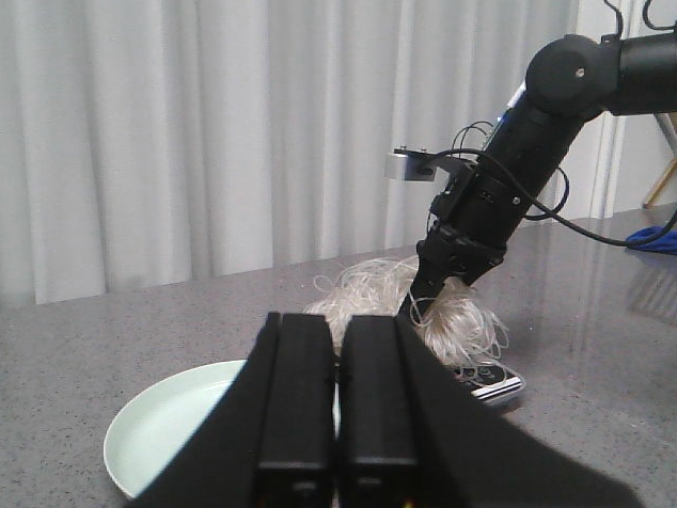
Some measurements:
### How far from the camera would you say the scale at [499, 385] is? Roughly is fine.
About 46 cm

### Pixel [462, 473] and pixel [478, 338]: which is further from the camera?
Pixel [478, 338]

### the depth at pixel [172, 477]? Roughly is fine.
About 7 cm

### Along the viewing direction, how far away is pixel [487, 241]? Roughly is fine.
About 43 cm

